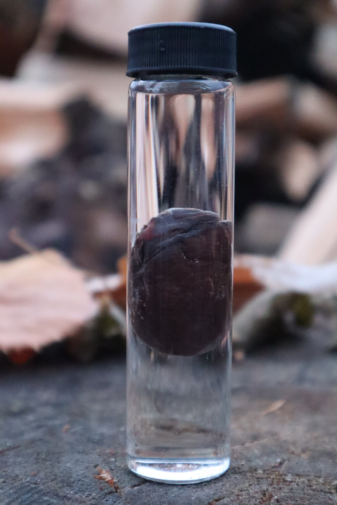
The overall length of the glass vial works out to 4 inches.
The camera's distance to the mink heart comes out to 7 inches.
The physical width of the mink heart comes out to 1 inch.
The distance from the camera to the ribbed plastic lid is 7 inches.
